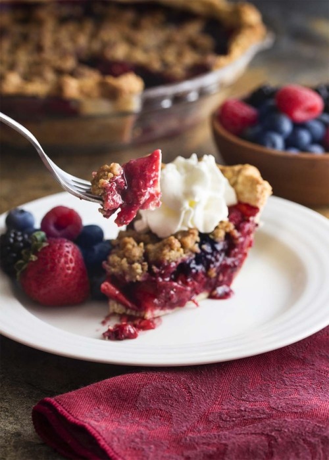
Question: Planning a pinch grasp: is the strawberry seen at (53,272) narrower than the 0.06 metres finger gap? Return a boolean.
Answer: True

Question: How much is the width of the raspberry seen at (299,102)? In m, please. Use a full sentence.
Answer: The span of the raspberry seen at (299,102) from edge to edge is 0.020 metres.

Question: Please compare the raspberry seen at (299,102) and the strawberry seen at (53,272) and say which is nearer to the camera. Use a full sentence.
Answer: In the depth comparison of the raspberry seen at (299,102) and the strawberry seen at (53,272), the closer one is the strawberry.

